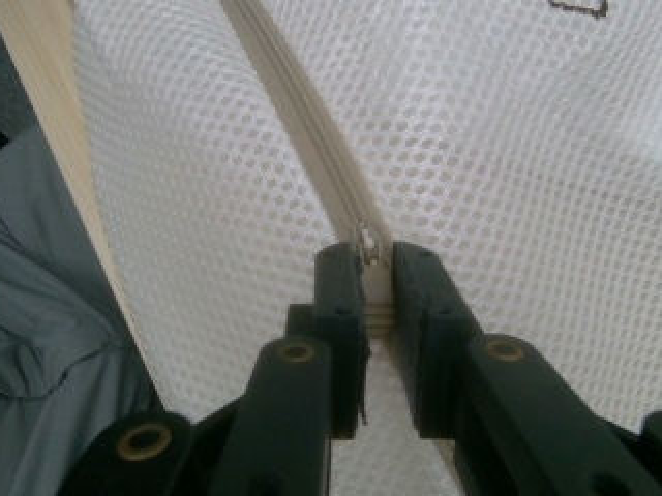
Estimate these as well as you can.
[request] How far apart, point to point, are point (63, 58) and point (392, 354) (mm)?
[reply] 212mm
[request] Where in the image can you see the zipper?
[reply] (301, 114)
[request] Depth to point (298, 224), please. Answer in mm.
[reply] 103mm
